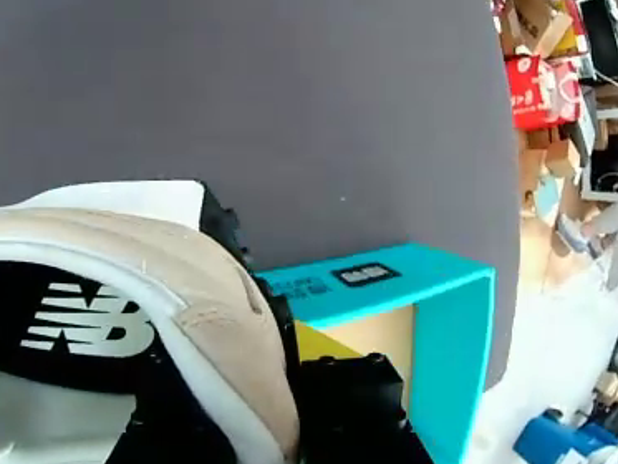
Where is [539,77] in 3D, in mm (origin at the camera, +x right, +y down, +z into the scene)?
(943, -570, 1078)

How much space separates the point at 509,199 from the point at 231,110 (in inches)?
17.12

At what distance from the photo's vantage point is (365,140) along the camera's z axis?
39.4 centimetres

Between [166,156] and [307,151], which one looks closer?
[166,156]

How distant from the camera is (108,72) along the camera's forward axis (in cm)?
29.2

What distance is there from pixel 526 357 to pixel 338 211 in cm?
218.3

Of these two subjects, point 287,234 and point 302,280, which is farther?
point 287,234

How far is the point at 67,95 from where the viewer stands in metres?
0.281

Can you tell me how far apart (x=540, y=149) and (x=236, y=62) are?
5.307 feet

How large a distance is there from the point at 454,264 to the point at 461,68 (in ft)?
0.940

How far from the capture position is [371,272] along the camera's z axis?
1.126 ft

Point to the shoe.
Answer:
(43,282)

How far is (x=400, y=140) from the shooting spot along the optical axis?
0.410 meters

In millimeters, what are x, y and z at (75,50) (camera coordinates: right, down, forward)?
(-246, -188, 274)

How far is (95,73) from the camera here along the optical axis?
11.31 inches

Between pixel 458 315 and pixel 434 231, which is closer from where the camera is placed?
pixel 458 315

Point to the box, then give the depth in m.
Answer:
(406, 299), 0.277 m

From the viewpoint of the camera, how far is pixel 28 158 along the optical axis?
277mm

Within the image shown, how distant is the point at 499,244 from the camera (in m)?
0.496
